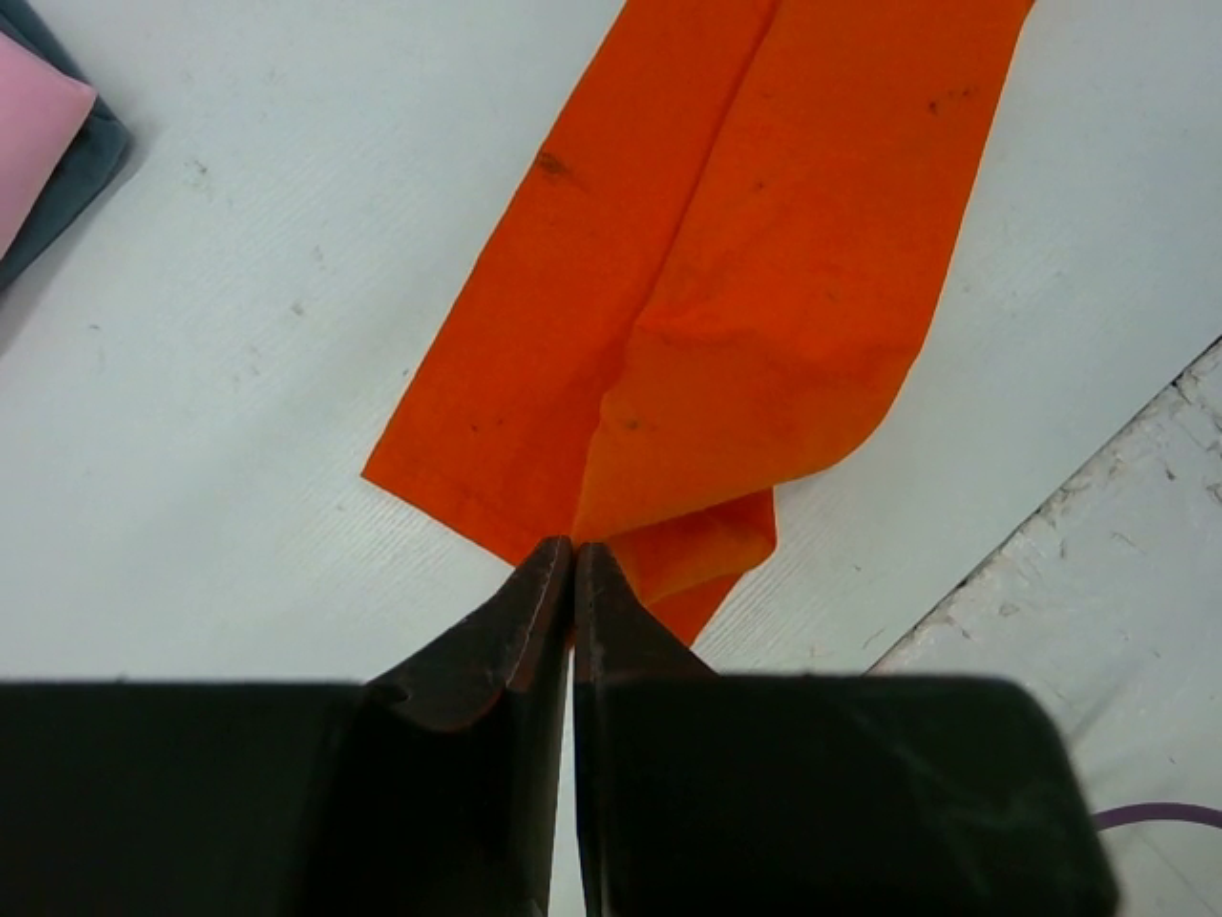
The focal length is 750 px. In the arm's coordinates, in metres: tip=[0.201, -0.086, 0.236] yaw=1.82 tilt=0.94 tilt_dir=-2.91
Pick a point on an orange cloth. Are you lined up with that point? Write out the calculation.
Orange cloth: at (764, 287)
Going straight down, the gripper lands at: (583, 530)
Gap right in the picture ≈ 0.089 m
Gap up in the picture ≈ 0.118 m
Picture right, in the arm's axes = (cos(yaw), sin(yaw)) = (cos(1.82), sin(1.82)) = (-0.247, 0.969)
Picture up, in the arm's axes = (-sin(yaw), cos(yaw)) = (-0.969, -0.247)
Move = gap right × picture right + gap up × picture up = 0.089 × (-0.247, 0.969) + 0.118 × (-0.969, -0.247) = (-0.136, 0.057) m
Goal = tip + move = (0.201, -0.086) + (-0.136, 0.057) = (0.065, -0.029) m
Distance to move = √((-0.136)² + 0.057²) = 0.147 m
Lined up (within 0.02 m)? 0.147 ≥ 0.02, so no
